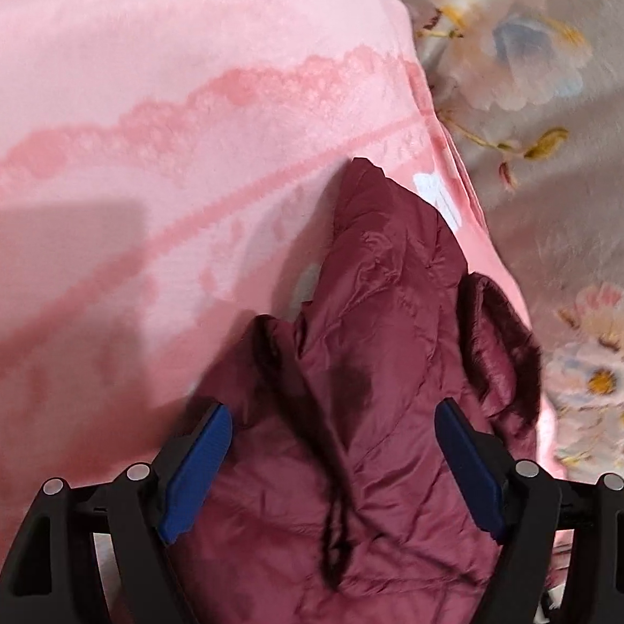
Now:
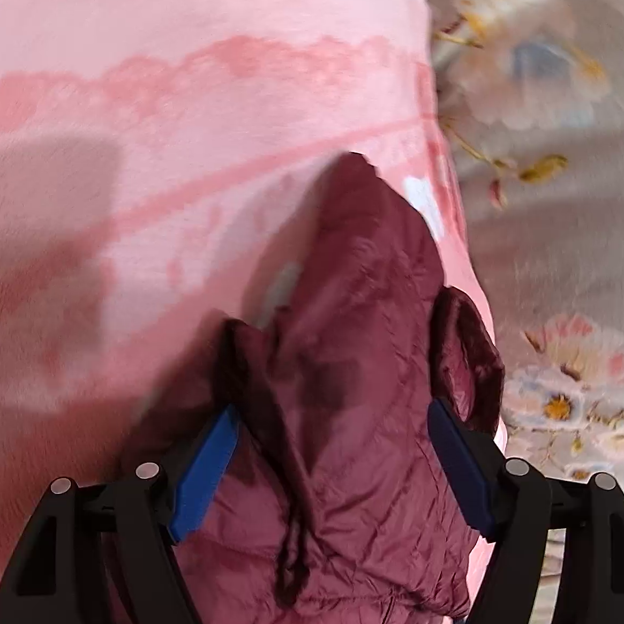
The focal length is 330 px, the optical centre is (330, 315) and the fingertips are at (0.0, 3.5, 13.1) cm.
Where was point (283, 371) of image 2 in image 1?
[312, 357]
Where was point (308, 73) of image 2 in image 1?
[301, 92]
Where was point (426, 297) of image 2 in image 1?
[449, 284]
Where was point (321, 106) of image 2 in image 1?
[319, 120]
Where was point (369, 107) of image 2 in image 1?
[365, 113]
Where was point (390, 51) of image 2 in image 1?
[375, 58]
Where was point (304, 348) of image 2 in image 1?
[329, 334]
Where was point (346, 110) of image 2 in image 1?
[343, 119]
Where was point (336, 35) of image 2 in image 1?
[320, 53]
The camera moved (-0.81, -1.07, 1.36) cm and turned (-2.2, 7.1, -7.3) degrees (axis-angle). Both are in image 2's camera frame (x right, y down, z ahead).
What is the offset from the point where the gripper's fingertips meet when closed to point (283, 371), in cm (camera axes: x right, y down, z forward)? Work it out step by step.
In image 1: (312, 357)
Lens distortion: small
With the camera's turn undone = (312, 357) rotated by (2.2, -7.1, 7.3) degrees = (266, 339)
Disparity in y = 339 - 371 = -32 px
Pixels from centre = 339 - 315 = 24 px
Depth = (focal length × move down - pixels from centre × move ahead) / disparity = (330 × (-1.07) - 24 × 1.36) / (-32) = (-353.1 - 32.64) / (-32) = -385.74 / (-32) = 12.1 cm
Right of the camera = (x - centre x) × depth / focal length = (283 - 330) × 12.1 / 330 = -1.7 cm
Down from the camera = (y - centre y) × depth / focal length = (371 - 315) × 12.1 / 330 = 2.1 cm
From the fingertips = (right, down, depth) - fingertips = (-1.7, 2.1, 12.1) - (0.0, 3.5, 13.1) = (-1.7, -1.4, -1.0) cm
Between the fingers? maybe
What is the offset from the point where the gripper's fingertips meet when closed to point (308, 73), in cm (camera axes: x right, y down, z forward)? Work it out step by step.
In image 1: (301, 92)
Lens distortion: too large to triangulate
Estimated depth ≈ 15.2 cm
Right of the camera ≈ -1.3 cm
Down from the camera ≈ -13.9 cm
From the fingertips = (right, down, depth) - fingertips = (-1.3, -13.9, 15.2) - (0.0, 3.5, 13.1) = (-1.3, -17.4, 2.1) cm
Between the fingers? no
